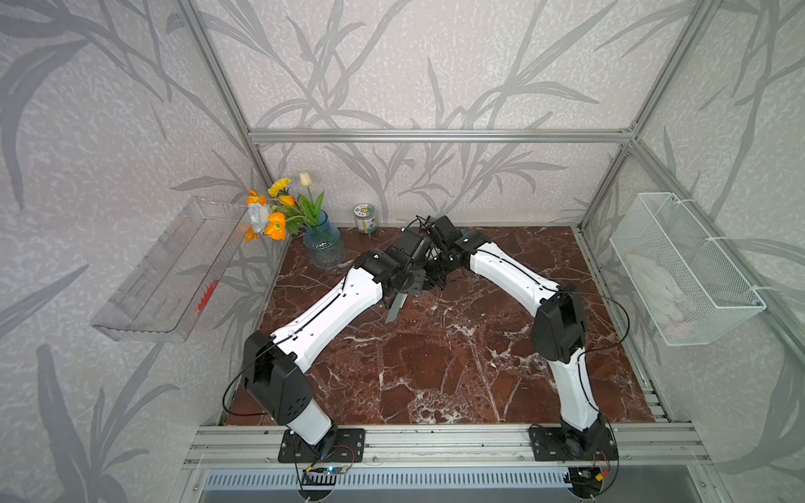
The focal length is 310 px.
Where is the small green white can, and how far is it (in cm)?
(367, 221), 116.9 cm
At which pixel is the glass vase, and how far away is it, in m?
(323, 241), 1.021 m
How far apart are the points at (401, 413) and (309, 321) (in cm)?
47.5
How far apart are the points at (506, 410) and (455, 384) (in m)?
0.14
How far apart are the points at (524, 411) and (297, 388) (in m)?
0.61
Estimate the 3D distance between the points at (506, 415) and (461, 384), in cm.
13.3
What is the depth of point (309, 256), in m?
1.08
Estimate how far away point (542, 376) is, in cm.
86.2
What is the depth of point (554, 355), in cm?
55.3
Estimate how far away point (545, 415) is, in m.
0.80
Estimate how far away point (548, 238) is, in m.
1.19
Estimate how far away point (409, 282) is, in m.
0.65
